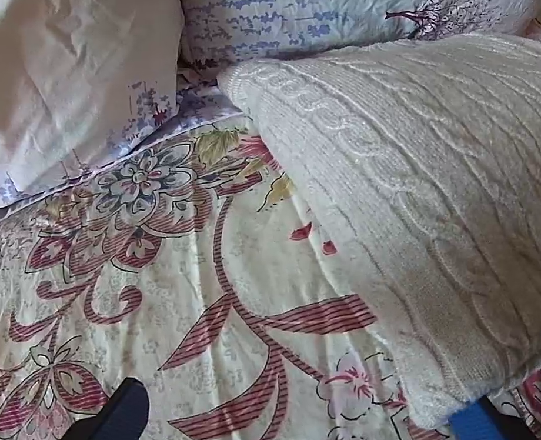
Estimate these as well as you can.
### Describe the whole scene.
A knitted cushion rests on a bed covered with a patterned cloth of flowers and leaves. Pillows with printed covers lie along the back, and the dark and blue tips of a gripper show at the bottom edge.

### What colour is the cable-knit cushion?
Cream or beige

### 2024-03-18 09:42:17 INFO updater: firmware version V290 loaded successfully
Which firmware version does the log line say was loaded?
V290

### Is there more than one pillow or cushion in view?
Yes, there is.

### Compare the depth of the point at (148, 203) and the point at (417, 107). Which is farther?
the point at (148, 203)

